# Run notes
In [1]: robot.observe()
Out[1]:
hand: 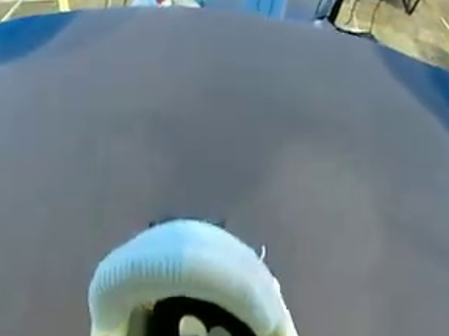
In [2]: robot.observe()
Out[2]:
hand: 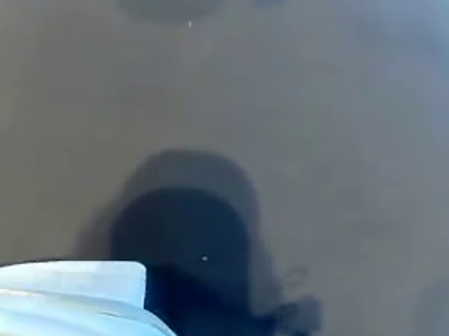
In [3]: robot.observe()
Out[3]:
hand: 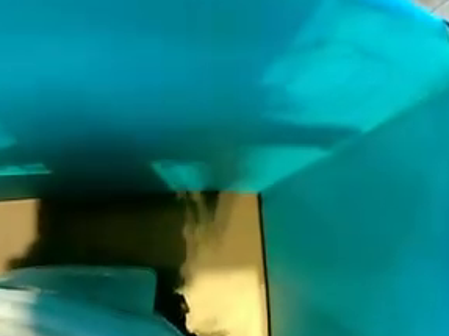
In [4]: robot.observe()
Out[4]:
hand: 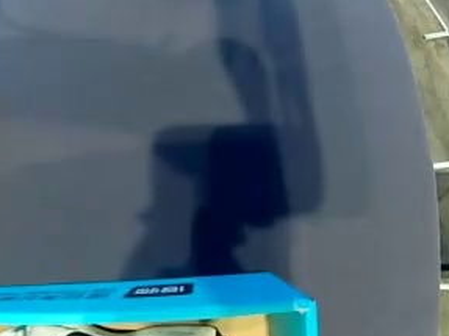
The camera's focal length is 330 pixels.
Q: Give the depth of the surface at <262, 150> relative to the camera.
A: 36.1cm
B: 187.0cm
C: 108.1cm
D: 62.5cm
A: A
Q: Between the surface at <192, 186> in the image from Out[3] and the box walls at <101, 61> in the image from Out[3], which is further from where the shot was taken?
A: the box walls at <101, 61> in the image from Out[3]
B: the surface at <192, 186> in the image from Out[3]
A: B
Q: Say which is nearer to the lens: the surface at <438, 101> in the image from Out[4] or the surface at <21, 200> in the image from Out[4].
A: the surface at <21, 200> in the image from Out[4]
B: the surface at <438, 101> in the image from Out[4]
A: A
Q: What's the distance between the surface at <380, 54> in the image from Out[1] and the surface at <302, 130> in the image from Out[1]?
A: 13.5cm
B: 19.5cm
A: A
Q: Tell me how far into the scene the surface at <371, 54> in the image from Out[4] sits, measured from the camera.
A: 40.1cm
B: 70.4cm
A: A
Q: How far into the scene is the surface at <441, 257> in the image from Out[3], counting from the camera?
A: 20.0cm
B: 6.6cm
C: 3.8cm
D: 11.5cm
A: B
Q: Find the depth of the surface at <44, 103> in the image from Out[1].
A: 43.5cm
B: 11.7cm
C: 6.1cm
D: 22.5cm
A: D
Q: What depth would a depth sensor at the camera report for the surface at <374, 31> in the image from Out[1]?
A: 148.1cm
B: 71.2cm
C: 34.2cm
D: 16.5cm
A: A
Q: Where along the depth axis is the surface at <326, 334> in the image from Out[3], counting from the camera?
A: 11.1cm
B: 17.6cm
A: A
